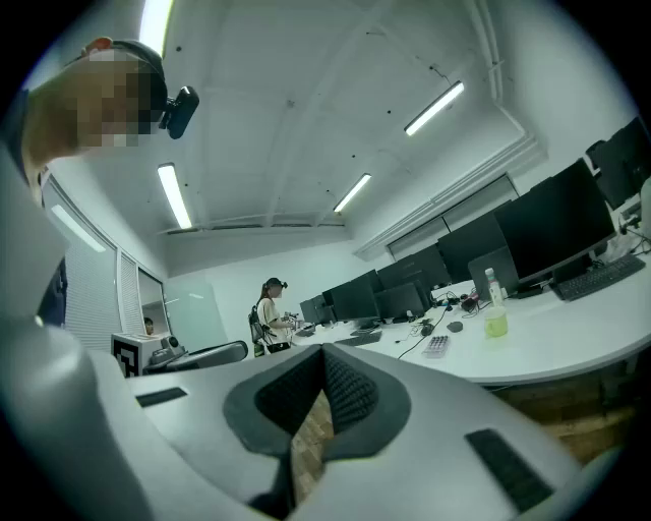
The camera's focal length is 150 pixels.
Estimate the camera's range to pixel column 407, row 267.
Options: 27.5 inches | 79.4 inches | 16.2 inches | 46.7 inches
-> 46.7 inches
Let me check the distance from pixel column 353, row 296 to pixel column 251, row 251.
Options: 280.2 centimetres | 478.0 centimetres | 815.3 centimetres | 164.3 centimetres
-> 280.2 centimetres
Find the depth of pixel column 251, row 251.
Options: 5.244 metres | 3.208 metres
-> 3.208 metres
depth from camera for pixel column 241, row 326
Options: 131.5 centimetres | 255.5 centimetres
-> 255.5 centimetres
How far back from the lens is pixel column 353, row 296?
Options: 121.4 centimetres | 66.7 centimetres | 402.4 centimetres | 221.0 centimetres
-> 121.4 centimetres
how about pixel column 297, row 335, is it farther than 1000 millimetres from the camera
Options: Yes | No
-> Yes
